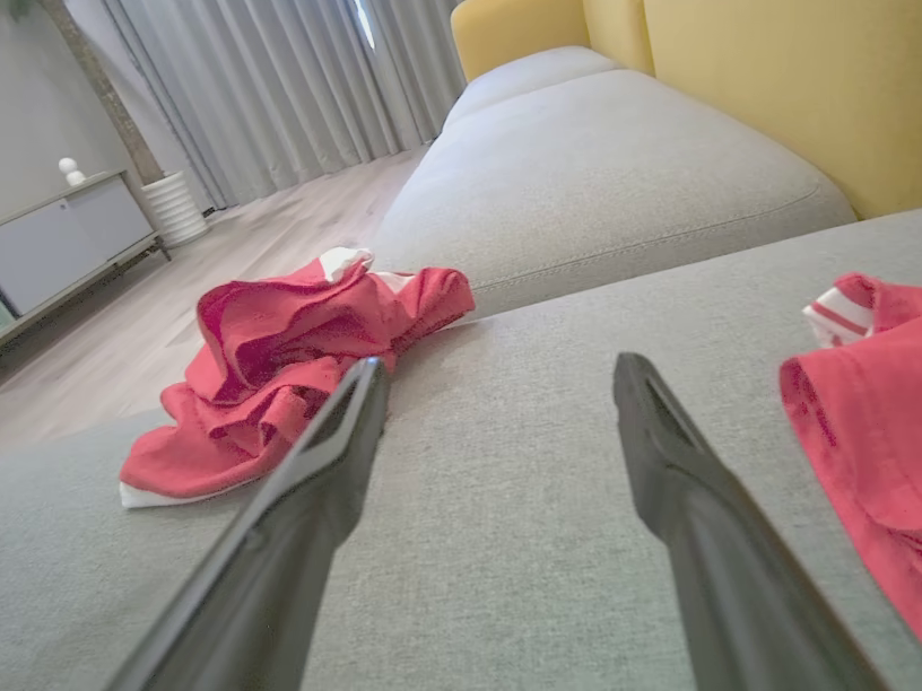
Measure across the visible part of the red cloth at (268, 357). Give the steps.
Real size ≈ 17.2 cm
Endpoints: (121, 476), (373, 273)
Size in pixels = √((373 − 121)² + (476 − 273)²) = 324 px
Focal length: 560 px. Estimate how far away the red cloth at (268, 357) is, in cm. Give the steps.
Depth = focal length × real size ÷ size in pixels = 560 × 17.2 ÷ 324 = 29.7 cm
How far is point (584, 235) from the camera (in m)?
0.543
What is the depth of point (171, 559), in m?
0.254
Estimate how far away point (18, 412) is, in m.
1.631
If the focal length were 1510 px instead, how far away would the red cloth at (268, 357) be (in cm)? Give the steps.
Depth = focal length × real size ÷ size in pixels = 1510 × 17.2 ÷ 324 = 80.2 cm
